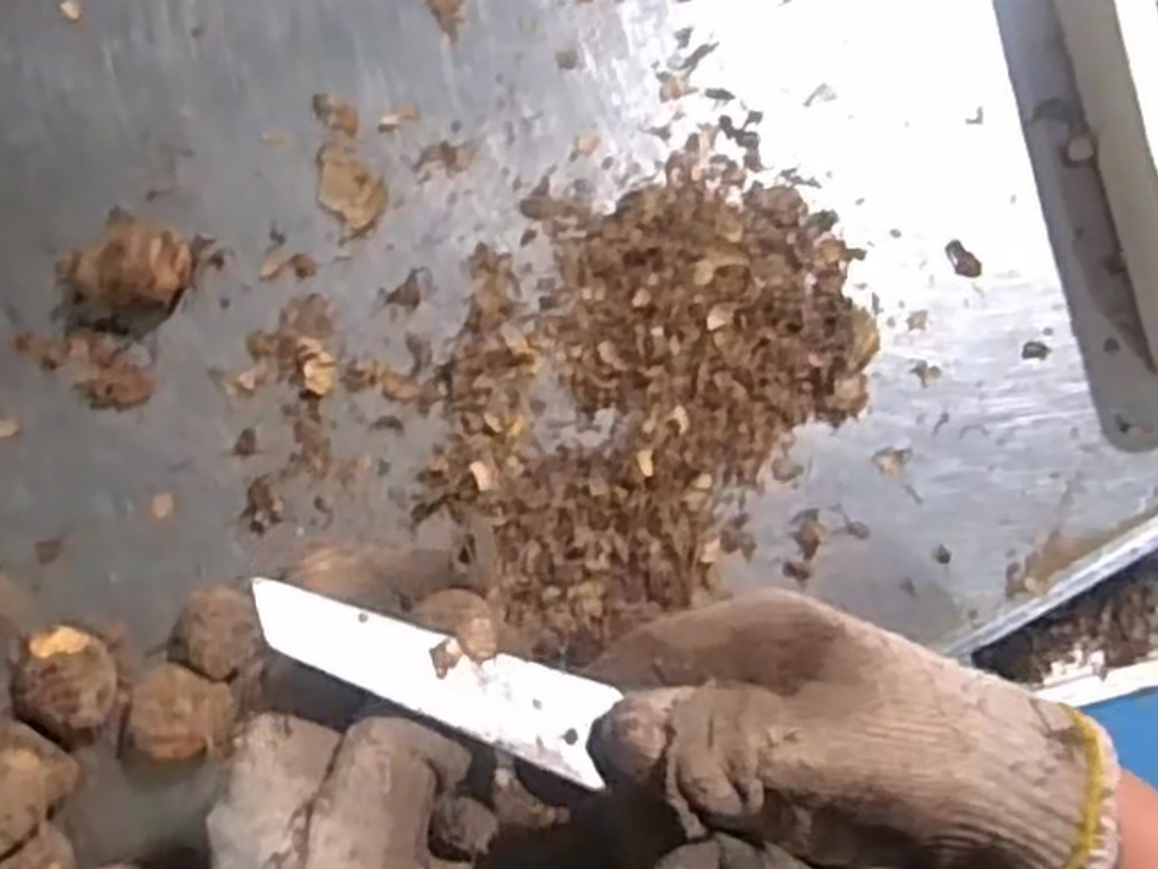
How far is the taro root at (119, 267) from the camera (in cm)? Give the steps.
Edge pixels: (58, 272), (196, 272)
Physical size: about 6.1 cm
Apparent size = 196 - 58 = 138 px
Focal length: about 1160 px
Depth = focal length * physical size / apparent size = 1160 * 6.1 / 138 = 51.3 cm
